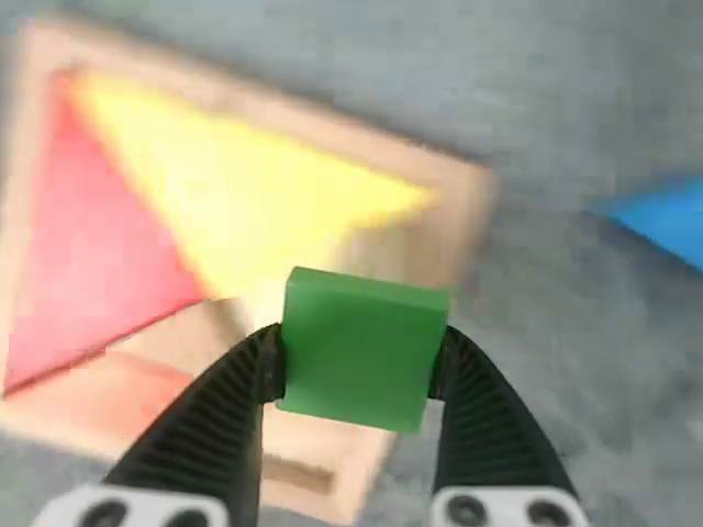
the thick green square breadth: 36 mm
